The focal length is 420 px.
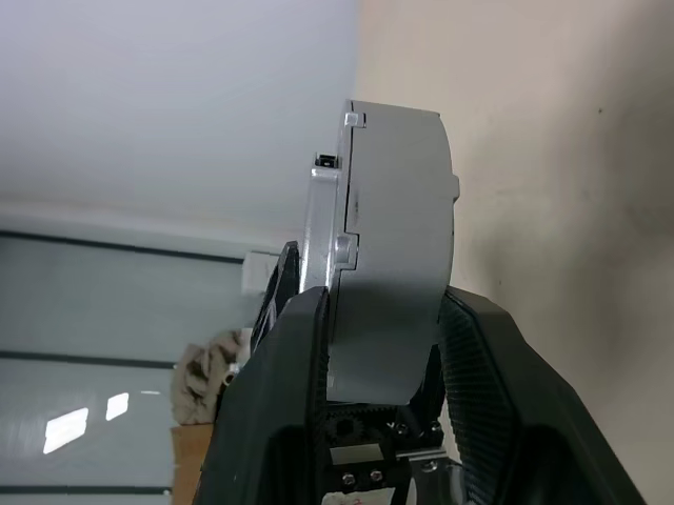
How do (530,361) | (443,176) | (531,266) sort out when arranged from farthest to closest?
(531,266), (443,176), (530,361)

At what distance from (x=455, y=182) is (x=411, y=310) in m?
0.03

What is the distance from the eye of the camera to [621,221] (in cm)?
15.6

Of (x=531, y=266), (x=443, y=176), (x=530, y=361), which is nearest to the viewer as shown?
(x=530, y=361)

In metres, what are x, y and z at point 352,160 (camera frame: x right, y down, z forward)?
(0.005, -0.022, 0.101)

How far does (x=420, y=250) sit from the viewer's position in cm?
9.2

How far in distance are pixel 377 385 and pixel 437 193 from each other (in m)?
0.05

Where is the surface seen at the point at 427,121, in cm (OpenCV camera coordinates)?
(2.6, -3.5, 11.1)

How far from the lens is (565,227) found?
7.28 inches

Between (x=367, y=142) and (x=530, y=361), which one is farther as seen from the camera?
(x=367, y=142)

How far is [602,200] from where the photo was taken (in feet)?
0.55

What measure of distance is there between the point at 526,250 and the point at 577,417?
0.16m

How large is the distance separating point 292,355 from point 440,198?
2.10 inches

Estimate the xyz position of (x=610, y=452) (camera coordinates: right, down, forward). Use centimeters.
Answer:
(4.0, 2.9, 5.9)

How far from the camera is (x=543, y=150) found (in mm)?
206

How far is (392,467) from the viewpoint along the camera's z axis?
0.511 feet

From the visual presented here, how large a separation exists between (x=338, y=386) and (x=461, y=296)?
45 mm

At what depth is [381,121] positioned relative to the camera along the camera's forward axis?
4.29 inches

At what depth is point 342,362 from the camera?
0.10 m

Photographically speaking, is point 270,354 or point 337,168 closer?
point 270,354

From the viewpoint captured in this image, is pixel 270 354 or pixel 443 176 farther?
pixel 443 176

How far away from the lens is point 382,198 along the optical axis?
0.317 ft
